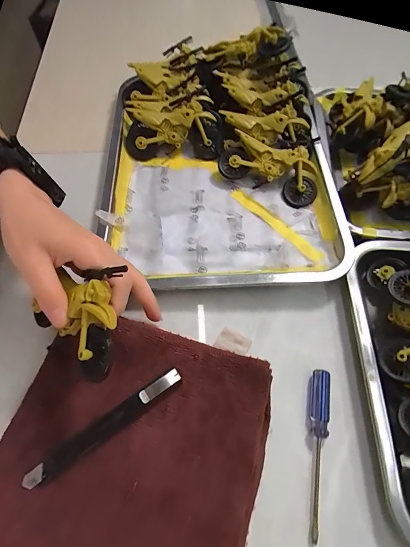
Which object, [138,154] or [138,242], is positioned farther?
[138,154]

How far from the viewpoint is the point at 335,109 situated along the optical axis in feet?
1.445

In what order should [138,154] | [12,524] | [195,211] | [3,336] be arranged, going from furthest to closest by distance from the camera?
[138,154]
[195,211]
[3,336]
[12,524]

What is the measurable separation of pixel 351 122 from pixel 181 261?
0.900ft

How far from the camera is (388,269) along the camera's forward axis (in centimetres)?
30.3

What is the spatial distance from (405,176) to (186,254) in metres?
0.245

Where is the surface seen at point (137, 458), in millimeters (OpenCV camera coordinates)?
(-52, 142, 241)

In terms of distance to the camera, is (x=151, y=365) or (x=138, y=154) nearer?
(x=151, y=365)

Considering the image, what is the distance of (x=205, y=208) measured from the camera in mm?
361

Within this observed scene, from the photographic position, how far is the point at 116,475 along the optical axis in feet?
0.773

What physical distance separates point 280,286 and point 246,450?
0.145 m

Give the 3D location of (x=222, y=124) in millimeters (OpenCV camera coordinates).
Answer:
(22, -184, 385)

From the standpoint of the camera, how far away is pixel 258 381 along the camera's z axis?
258 mm

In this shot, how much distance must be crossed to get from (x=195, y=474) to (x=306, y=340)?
14.8 centimetres

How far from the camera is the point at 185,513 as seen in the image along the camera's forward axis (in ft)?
0.726

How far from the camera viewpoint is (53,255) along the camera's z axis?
0.235m

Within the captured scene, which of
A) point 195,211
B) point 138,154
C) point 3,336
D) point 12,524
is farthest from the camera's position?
point 138,154

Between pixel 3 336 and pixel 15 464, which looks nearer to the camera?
pixel 15 464

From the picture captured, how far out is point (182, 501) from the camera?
0.740 ft

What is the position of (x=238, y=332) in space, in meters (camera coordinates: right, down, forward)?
(0.031, 0.056, 0.295)

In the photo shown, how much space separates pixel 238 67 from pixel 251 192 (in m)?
0.168

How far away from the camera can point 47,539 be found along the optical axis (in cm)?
21.8

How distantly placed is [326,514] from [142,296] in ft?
0.731
